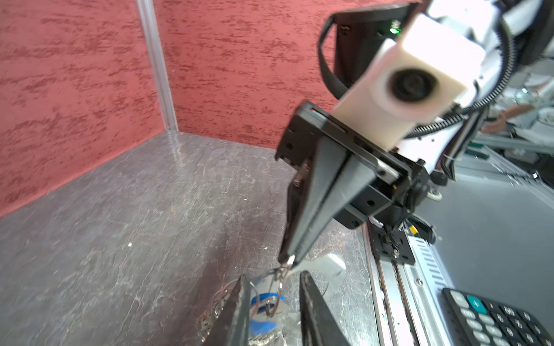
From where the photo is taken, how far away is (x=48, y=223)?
379 millimetres

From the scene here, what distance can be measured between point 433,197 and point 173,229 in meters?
0.634

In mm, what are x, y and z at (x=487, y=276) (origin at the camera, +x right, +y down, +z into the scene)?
(378, 175, 346)

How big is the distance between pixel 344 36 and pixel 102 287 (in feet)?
1.446

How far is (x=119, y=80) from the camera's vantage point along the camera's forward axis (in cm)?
59.3

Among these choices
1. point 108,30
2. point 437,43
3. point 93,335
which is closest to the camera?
point 437,43

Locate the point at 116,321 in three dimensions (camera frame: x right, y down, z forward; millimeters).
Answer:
(-213, 188, 261)

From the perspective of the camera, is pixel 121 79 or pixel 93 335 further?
pixel 121 79

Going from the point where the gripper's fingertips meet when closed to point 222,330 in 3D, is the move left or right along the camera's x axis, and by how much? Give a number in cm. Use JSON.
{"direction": "left", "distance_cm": 1.7}

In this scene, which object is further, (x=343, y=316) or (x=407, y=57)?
(x=343, y=316)

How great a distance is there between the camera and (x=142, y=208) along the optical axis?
0.426 metres

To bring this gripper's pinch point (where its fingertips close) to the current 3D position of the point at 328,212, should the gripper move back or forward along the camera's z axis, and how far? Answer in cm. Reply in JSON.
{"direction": "forward", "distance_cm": 2.5}

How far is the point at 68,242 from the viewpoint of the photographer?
1.148 feet

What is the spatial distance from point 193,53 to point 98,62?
0.267 meters

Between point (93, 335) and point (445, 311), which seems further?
point (445, 311)

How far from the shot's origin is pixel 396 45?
3.29 inches

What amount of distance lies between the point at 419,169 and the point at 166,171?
1.930 feet

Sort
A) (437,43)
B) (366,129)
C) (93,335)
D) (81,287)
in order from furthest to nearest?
(81,287), (93,335), (366,129), (437,43)

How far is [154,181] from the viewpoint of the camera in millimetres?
505

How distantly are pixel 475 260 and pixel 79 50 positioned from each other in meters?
0.986

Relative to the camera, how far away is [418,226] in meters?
0.433

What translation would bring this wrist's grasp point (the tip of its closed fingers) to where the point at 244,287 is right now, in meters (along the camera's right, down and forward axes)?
(-0.013, -0.004, -0.013)

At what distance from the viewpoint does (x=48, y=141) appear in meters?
0.454

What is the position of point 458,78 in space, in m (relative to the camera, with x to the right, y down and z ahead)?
(0.072, -0.034, 0.076)

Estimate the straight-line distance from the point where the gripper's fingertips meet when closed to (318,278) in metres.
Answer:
0.267

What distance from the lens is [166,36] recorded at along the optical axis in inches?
26.28

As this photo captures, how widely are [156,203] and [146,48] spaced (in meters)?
0.545
